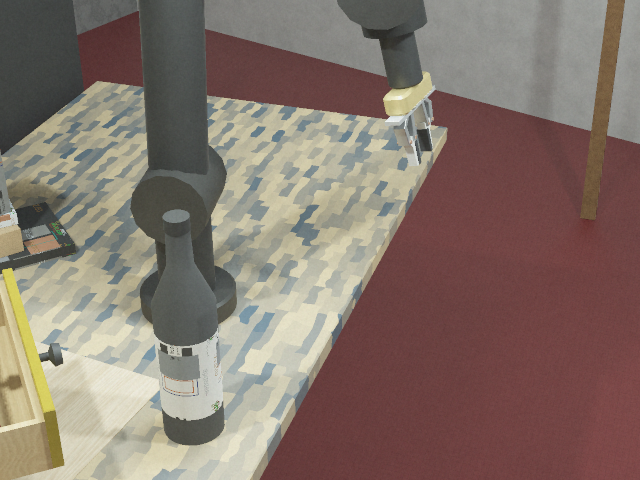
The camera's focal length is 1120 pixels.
<question>depth from camera for the bottle at (187,342)
Measure in feet.</question>
<answer>4.2 feet</answer>
<question>How far away does the spot at (190,329) sit from the point where this was shot? Measure in feet.</question>
<answer>4.2 feet</answer>
<question>Given 2 feet, is the spot at (53,350) nearer the camera than that? Return a boolean.</question>
<answer>false</answer>
